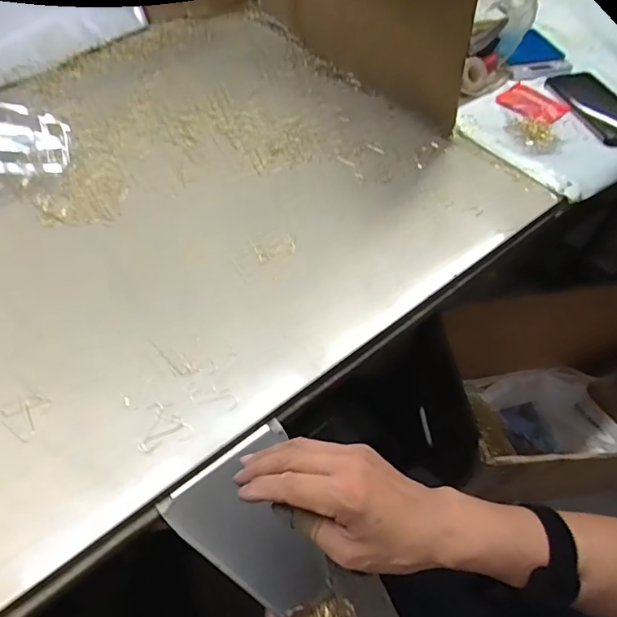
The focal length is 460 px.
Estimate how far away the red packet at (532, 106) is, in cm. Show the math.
Edges: (503, 91), (561, 117)
Real size ≈ 9.4 cm
Size in the image = √((561 - 503)² + (117 - 91)²) = 64 px
Distance from the camera = focal length · real size / size in the image = 460 · 9.4 / 64 = 67.6 cm
